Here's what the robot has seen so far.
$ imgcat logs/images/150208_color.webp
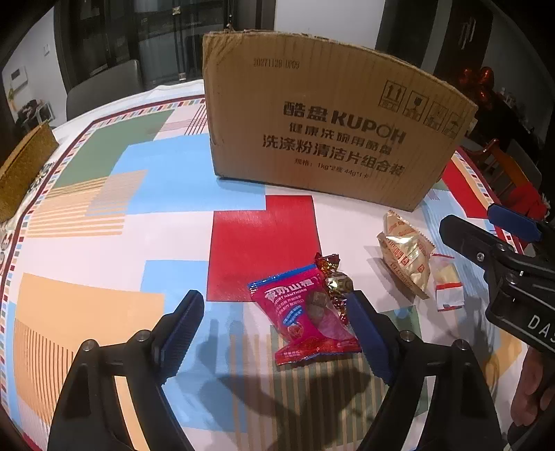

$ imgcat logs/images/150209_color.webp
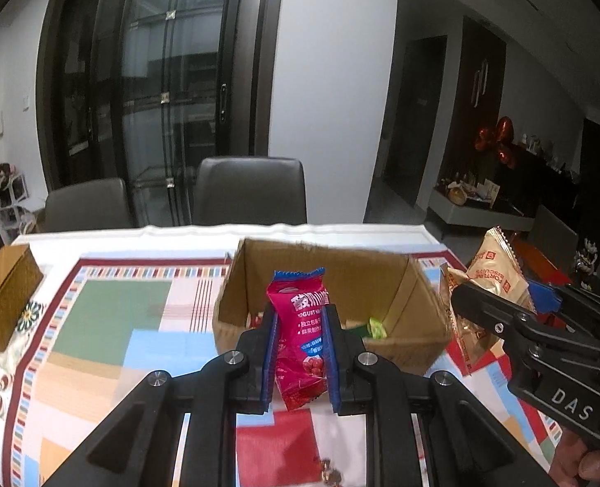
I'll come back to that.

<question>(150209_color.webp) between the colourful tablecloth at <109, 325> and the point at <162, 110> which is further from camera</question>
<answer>Seen from the camera, of the colourful tablecloth at <109, 325> and the point at <162, 110> the further one is the point at <162, 110>.</answer>
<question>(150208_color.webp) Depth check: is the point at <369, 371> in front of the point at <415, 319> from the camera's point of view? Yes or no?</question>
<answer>yes</answer>
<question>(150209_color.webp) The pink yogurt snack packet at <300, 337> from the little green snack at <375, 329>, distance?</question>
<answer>The actual distance between the pink yogurt snack packet at <300, 337> and the little green snack at <375, 329> is close to 29.5 centimetres.</answer>
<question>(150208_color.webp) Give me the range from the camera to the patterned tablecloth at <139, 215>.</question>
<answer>The depth of the patterned tablecloth at <139, 215> is 19.3 centimetres.</answer>
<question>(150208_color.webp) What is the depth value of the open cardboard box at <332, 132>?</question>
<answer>The photo places the open cardboard box at <332, 132> at a depth of 15.6 centimetres.</answer>
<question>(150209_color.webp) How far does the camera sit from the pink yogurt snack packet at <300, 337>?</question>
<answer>The pink yogurt snack packet at <300, 337> is at a depth of 11.2 centimetres.</answer>
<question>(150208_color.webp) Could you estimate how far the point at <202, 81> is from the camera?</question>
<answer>The range from the camera to the point at <202, 81> is 44.2 centimetres.</answer>
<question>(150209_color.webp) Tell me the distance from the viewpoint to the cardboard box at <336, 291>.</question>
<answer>Measured from the camera, the cardboard box at <336, 291> is 36.1 centimetres away.</answer>
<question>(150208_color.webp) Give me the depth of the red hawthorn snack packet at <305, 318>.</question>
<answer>The red hawthorn snack packet at <305, 318> is at a depth of 12.4 centimetres.</answer>
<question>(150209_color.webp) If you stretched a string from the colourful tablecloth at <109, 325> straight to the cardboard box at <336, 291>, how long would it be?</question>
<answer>Between the colourful tablecloth at <109, 325> and the cardboard box at <336, 291>, the distance is 39.2 centimetres.</answer>
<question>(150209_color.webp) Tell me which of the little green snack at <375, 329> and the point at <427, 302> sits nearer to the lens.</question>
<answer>The nearer to the camera, of the little green snack at <375, 329> and the point at <427, 302>, is the point at <427, 302>.</answer>
